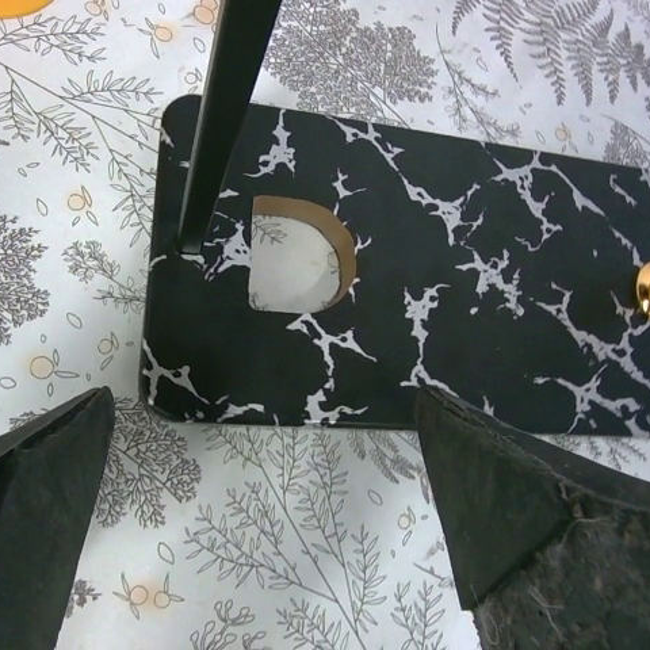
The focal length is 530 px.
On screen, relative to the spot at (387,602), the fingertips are higher.
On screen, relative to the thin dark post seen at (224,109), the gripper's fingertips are lower.
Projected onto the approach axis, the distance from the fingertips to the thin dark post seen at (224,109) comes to 4.3cm.
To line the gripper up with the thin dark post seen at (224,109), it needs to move 1.0cm left.
